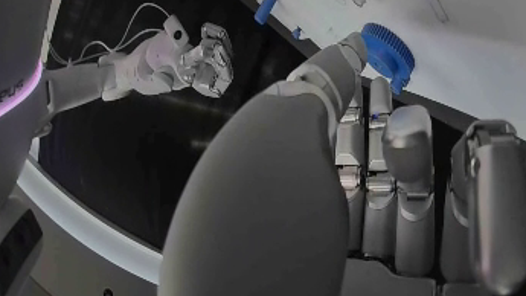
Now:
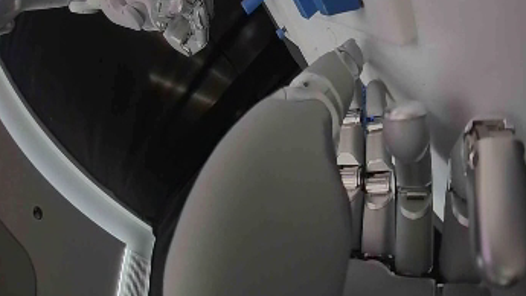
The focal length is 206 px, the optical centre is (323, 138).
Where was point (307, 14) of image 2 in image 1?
out of view
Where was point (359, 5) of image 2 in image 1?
out of view
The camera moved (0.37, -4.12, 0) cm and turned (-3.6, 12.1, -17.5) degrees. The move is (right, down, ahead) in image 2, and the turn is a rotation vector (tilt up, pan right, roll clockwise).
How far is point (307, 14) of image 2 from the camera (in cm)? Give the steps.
In image 1: out of view, so can't triangulate
Depth by eye ≈ 11.3 cm
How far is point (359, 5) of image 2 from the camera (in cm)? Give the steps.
In image 1: out of view, so can't triangulate
Depth by eye ≈ 8.3 cm
